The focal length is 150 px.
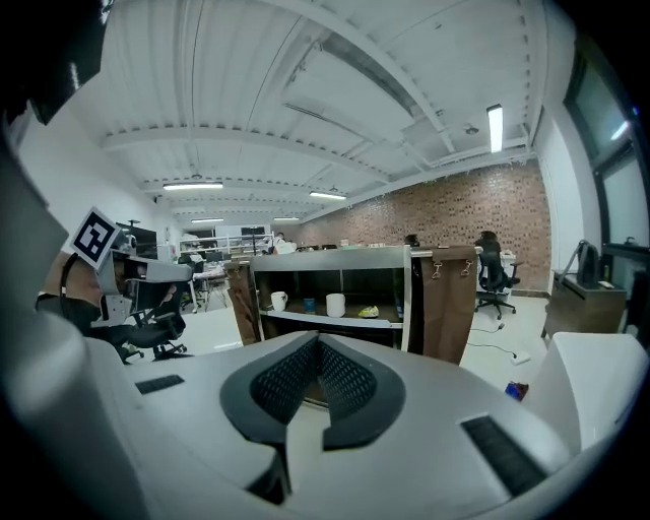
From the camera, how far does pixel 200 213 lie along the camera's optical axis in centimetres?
429.6

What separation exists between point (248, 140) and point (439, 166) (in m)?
3.78

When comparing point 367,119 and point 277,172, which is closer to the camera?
point 367,119

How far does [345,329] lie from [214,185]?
3223 mm

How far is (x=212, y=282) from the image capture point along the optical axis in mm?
3708

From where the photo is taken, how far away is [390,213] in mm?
3810

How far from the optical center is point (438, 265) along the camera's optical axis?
0.48 meters

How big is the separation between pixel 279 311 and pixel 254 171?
3.27 metres

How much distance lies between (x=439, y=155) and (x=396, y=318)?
363.3 cm

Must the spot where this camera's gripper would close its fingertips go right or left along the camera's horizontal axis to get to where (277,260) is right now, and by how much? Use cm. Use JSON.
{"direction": "left", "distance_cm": 20.2}

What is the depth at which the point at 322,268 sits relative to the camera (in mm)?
622

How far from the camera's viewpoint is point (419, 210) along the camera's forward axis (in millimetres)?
3241

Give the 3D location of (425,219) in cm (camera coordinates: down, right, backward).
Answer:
(-92.3, 241.8, -317.2)

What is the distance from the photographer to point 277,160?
2653 mm

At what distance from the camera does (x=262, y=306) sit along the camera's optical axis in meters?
0.82

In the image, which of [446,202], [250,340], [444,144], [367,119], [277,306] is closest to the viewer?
[277,306]

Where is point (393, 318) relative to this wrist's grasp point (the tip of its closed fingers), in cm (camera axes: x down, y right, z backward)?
(20.1, 31.0, -49.0)

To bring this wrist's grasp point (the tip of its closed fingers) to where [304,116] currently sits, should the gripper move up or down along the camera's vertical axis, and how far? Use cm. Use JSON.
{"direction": "up", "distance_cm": 196.6}

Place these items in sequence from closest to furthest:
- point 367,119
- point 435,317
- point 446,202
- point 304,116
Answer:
point 435,317 → point 367,119 → point 304,116 → point 446,202

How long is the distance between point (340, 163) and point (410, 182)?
1.88 meters

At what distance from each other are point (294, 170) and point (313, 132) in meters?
1.23

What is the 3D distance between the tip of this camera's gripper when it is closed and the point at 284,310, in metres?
0.75

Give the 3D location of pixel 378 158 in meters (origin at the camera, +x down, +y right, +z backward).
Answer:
(-2.135, 1.188, -2.828)

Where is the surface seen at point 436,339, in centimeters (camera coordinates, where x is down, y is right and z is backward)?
(34.3, 48.2, -51.8)

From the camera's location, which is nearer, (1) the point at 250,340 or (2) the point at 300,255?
(2) the point at 300,255

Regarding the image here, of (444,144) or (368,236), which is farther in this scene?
(368,236)

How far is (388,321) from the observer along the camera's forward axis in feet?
1.90
